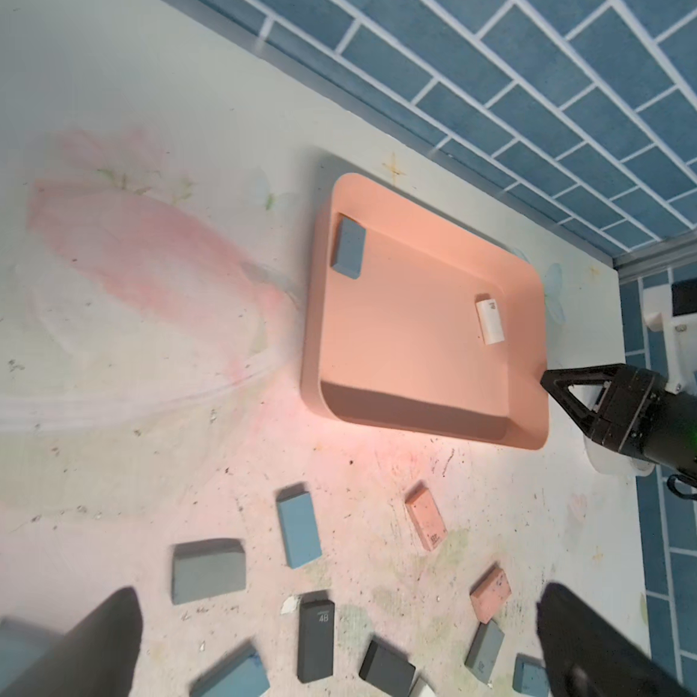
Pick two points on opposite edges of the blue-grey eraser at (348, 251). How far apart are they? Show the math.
Physical size ≈ 5.0 cm
Edges: (345, 275), (354, 220)
Apparent size = √((354 - 345)² + (275 - 220)²) = 56 px
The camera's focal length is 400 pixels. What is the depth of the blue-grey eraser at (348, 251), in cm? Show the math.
Distance from the camera = focal length × physical size / apparent size = 400 × 5.0 / 56 = 35.7 cm
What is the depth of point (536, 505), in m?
0.452
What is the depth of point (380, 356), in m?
0.359
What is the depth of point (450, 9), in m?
0.335
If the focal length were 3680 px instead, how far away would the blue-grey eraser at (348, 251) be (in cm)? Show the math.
Distance from the camera = focal length × physical size / apparent size = 3680 × 5.0 / 56 = 328.6 cm
